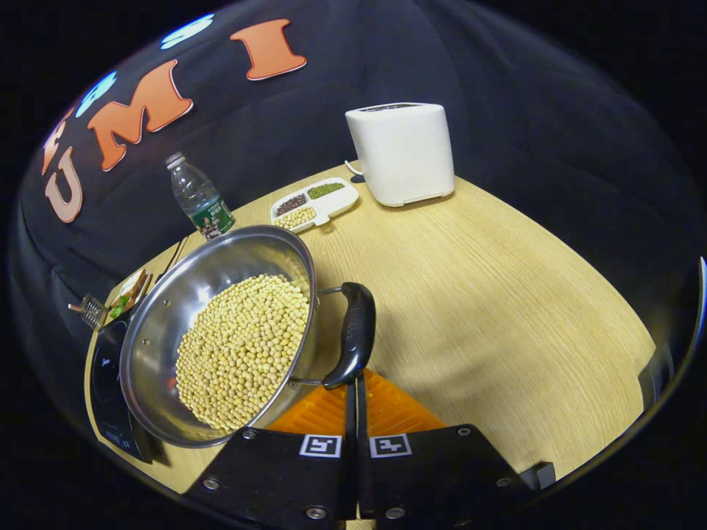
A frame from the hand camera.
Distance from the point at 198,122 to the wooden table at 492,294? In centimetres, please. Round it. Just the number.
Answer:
72
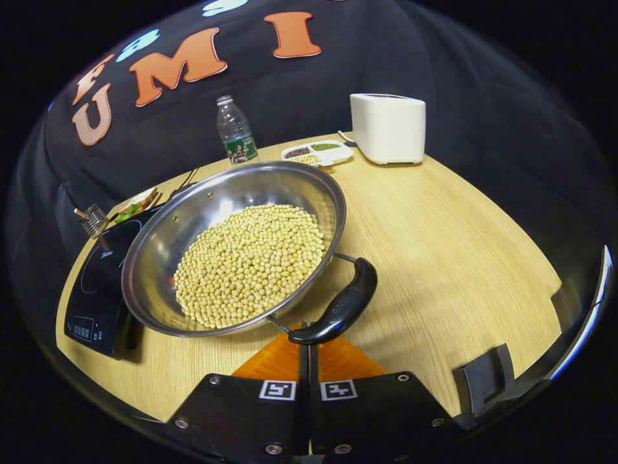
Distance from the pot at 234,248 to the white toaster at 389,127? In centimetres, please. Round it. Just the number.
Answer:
34
